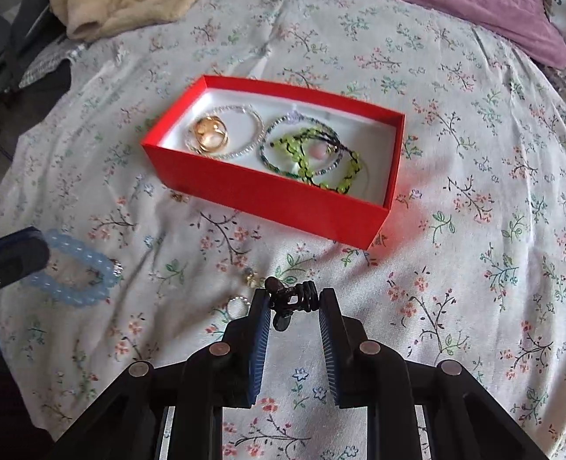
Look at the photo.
is the surface at (397,234) nearer to camera compared to the surface at (122,203)
A: Yes
B: No
A
Measured from the camera, is the surface at (391,379) farther than the surface at (472,80)?
A: No
B: Yes
A
what is distance of the surface at (156,221) to the camera
A: 0.21 m
B: 0.10 m
A
